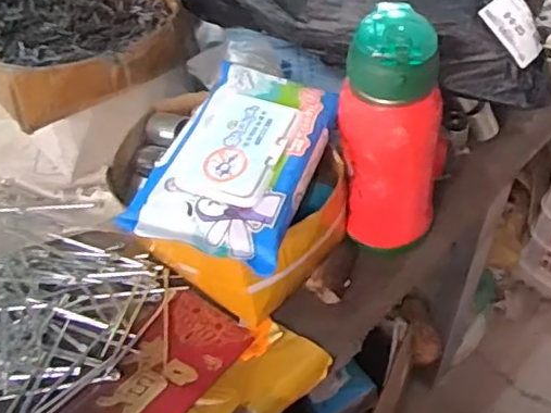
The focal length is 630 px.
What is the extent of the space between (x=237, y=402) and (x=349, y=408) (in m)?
0.382

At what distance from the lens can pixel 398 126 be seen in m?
0.447

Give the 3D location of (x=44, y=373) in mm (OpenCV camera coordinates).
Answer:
(-170, 125, 498)

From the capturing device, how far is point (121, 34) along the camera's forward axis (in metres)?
0.586

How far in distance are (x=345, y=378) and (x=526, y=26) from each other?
0.508 m

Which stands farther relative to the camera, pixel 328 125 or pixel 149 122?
pixel 149 122

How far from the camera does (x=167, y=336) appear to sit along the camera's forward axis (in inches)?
20.19

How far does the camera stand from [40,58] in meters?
0.538

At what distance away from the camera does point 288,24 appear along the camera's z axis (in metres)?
0.536

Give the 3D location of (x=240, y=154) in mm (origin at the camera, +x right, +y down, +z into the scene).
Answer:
(-24, -37, 457)

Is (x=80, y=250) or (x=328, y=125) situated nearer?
(x=328, y=125)

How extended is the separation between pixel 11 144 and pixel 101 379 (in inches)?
11.35

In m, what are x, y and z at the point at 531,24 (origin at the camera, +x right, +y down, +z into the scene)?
(0.212, -0.151, 0.500)

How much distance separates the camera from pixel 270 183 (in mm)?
443

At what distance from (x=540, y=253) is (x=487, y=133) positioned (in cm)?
63.4

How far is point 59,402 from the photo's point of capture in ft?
1.587

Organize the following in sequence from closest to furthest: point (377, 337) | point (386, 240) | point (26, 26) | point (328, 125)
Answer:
point (328, 125) < point (386, 240) < point (26, 26) < point (377, 337)

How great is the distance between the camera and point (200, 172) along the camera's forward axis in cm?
45.3

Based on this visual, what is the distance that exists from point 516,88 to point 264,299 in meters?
0.260

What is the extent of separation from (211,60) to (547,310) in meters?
0.838

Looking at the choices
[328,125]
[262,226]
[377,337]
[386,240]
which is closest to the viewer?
[262,226]

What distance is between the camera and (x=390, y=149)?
1.510ft
